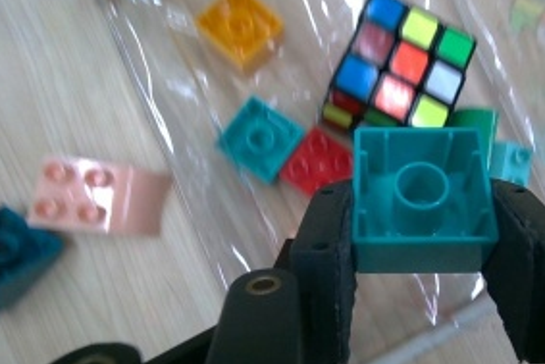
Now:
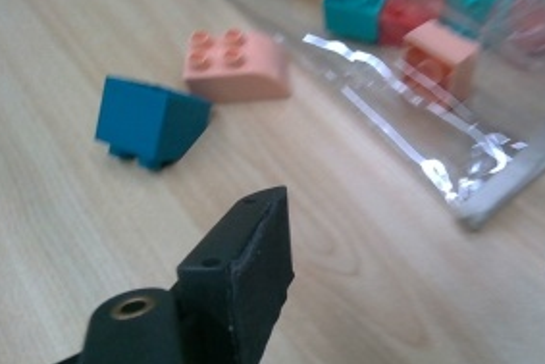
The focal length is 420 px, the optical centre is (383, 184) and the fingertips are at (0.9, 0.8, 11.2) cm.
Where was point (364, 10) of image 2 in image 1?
[266, 159]
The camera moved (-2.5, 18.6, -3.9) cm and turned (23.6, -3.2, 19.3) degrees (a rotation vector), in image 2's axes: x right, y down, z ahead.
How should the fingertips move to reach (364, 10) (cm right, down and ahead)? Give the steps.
Match in image 1: (266, 159)
Lens distortion: small
With the camera's turn undone = (266, 159) rotated by (-23.6, 3.2, -19.3) degrees = (311, 375)
Disparity in y = 375 - 10 = 365 px
Pixels from centre = 375 - 184 = 191 px
Depth = (focal length * move down - pixels from centre * move ahead) / disparity = (420 * 18.6 - 191 * (-3.9)) / 365 = (7812 - (-744.9)) / 365 = 8556.9 / 365 = 23.4 cm
Right of the camera = (x - centre x) * depth / focal length = (364 - 383) * 23.4 / 420 = -1.1 cm
Down from the camera = (y - centre y) * depth / focal length = (10 - 184) * 23.4 / 420 = -9.7 cm
Offset = (right, down, depth) - fingertips = (-1.1, -9.7, 23.4) - (0.9, 0.8, 11.2) = (-2.0, -10.5, 12.2) cm
Between the fingers? no
